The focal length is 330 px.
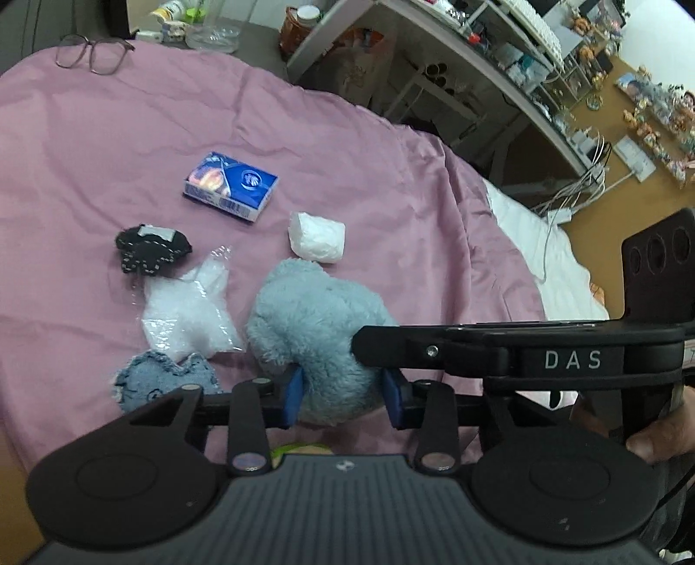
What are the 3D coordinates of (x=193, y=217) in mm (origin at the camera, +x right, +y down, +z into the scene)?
(-123, -59, 242)

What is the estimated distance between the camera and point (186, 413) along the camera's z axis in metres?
0.07

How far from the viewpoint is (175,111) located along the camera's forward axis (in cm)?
28.2

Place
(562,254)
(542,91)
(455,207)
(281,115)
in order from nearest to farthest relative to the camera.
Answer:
(281,115) → (455,207) → (562,254) → (542,91)

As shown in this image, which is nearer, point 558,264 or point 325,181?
point 325,181

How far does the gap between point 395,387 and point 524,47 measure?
43.32 inches

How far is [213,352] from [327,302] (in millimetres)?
76

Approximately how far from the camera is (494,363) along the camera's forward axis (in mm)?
93

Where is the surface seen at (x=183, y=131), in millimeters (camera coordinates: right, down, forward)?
(-167, -165, 278)

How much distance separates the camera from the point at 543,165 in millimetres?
979

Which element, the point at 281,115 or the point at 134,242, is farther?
the point at 281,115

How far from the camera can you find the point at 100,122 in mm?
224

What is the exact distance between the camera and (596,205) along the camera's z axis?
2.621ft

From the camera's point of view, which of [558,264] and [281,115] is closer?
[281,115]

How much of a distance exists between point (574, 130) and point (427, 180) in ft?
2.73

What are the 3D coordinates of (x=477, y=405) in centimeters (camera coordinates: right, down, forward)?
(4.3, 3.7, 9.3)

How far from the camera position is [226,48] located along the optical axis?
473mm

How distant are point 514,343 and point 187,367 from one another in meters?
0.15

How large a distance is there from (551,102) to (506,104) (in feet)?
0.67

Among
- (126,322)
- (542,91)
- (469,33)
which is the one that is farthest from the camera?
(542,91)

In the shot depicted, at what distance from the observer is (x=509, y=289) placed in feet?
1.43

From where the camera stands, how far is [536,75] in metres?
0.73

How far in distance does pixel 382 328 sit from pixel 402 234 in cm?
24.5
